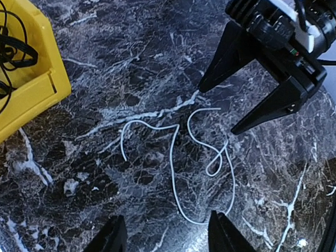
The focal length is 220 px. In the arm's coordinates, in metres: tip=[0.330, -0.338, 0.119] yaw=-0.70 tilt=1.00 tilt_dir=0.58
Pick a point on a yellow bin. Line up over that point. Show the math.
Yellow bin: pixel (41, 91)
Where the gripper would land: (119, 222)
Gap right in the picture ≈ -0.083 m
Gap up in the picture ≈ 0.094 m
Picture right, in the arm's axes = (cos(yaw), sin(yaw)) = (cos(-0.70), sin(-0.70)) = (0.765, -0.644)
Picture up, in the arm's axes = (-sin(yaw), cos(yaw)) = (0.644, 0.765)
Move = gap right · picture right + gap up · picture up = -0.083 · (0.765, -0.644) + 0.094 · (0.644, 0.765) = (-0.003, 0.125) m
New position = tip + move = (0.330, -0.338) + (-0.003, 0.125) = (0.327, -0.213) m
Length of the move = √((-0.003)² + 0.125²) = 0.125 m
Lined up before moving (within 0.02 m)? 0.125 ≥ 0.02, so no
